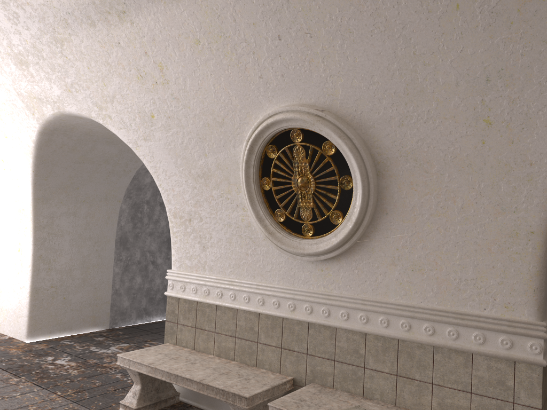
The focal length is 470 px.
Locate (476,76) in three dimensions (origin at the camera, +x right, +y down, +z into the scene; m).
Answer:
(1.20, -0.76, 2.80)

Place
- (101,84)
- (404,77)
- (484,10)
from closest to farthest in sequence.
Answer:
(484,10) → (404,77) → (101,84)

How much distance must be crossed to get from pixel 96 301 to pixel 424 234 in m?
5.55

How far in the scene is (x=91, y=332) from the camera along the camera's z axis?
7.06 m

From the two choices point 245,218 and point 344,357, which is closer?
point 344,357

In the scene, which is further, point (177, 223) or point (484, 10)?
point (177, 223)

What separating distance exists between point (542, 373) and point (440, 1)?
2.28m

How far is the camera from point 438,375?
10.5 feet

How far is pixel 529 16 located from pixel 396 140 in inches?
41.5

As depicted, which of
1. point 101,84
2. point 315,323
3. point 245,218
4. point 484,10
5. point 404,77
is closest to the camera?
point 484,10

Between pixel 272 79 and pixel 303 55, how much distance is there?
1.13ft

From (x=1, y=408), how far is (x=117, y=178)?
12.0ft

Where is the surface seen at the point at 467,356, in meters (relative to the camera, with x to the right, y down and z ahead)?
(1.27, 0.99, 3.11)

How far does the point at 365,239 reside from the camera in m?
3.54

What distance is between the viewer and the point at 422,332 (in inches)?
129

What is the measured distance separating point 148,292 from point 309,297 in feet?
16.0

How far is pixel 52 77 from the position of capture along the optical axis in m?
4.92

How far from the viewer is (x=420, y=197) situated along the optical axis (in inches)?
128

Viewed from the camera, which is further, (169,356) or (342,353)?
(169,356)

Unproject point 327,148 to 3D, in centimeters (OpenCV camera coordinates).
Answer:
(40, -42, 353)

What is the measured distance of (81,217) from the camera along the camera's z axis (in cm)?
692

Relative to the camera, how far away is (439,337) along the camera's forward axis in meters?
3.22

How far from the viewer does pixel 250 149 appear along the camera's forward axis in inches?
152
